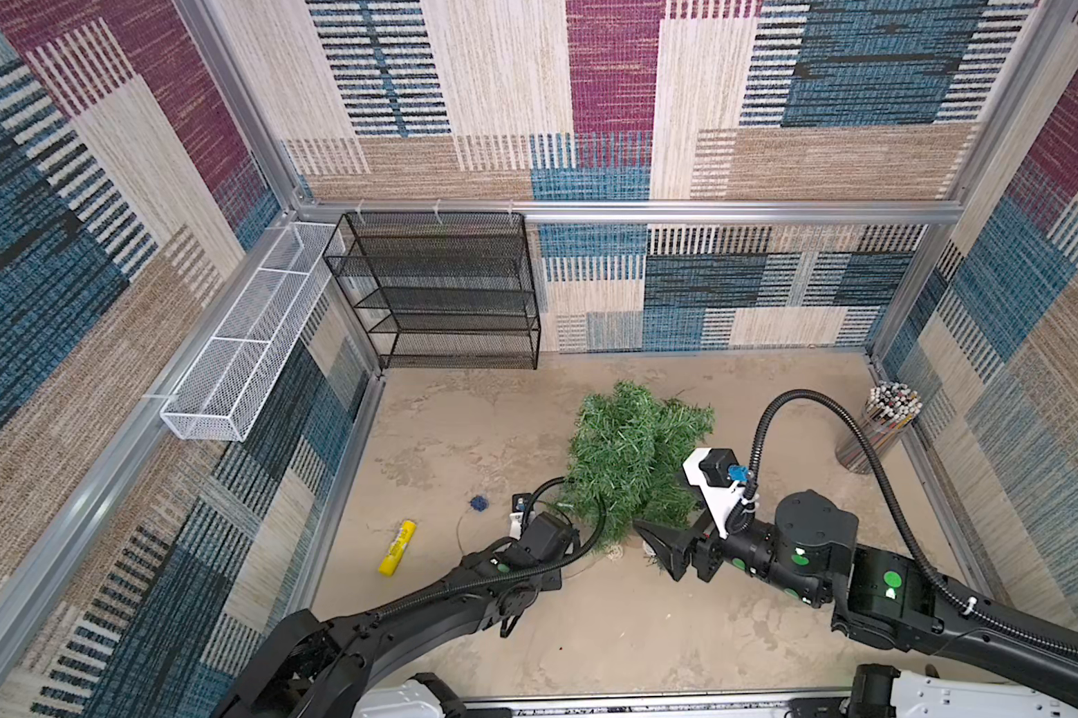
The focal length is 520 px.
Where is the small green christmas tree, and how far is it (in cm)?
(630, 443), 64.1 cm
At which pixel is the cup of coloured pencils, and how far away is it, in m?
(886, 411), 0.897 m
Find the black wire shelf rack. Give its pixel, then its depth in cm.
(427, 289), 113.1 cm
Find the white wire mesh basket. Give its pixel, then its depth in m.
(218, 400), 0.709 m
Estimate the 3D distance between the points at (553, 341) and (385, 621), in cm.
83.6
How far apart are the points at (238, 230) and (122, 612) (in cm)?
56.4
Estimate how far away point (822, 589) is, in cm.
50.2
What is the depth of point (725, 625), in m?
0.850
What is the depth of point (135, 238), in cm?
64.1
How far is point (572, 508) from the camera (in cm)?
84.0
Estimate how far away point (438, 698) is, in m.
0.649
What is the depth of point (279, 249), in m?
0.881
